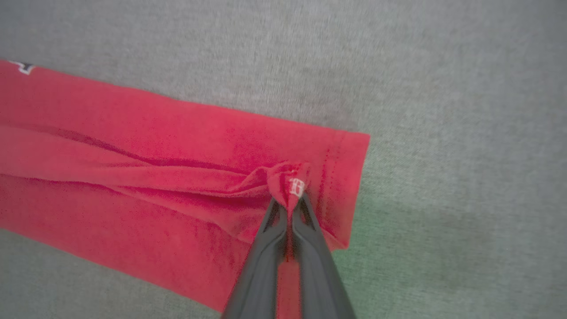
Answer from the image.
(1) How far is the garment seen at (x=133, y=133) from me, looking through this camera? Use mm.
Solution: It's roughly 140 millimetres from the lens.
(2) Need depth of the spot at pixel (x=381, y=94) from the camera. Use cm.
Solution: Depth: 13.6 centimetres.
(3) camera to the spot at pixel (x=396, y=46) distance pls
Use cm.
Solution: Estimated at 14.2 centimetres.
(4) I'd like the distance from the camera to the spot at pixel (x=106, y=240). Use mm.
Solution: 138 millimetres.
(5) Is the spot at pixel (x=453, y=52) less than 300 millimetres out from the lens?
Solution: Yes.
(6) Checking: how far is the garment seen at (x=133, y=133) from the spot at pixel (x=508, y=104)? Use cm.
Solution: Roughly 24.0 centimetres in a straight line.
